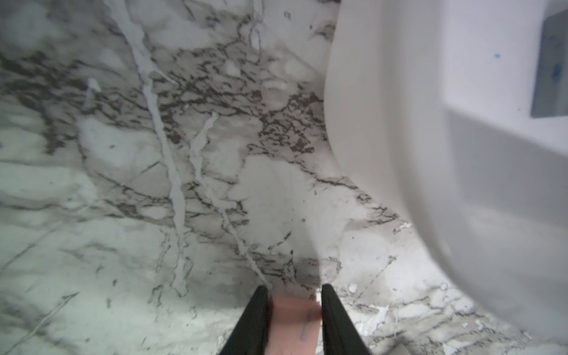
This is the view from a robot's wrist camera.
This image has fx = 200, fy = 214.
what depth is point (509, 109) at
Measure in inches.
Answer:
roughly 3.1 in
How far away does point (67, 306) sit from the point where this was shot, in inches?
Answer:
roughly 2.8 in
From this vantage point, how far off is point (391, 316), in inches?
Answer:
roughly 3.8 in
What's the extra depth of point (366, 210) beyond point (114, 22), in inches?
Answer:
roughly 1.1 in
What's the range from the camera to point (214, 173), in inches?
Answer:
roughly 2.7 in
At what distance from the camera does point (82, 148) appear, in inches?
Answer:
roughly 2.4 in
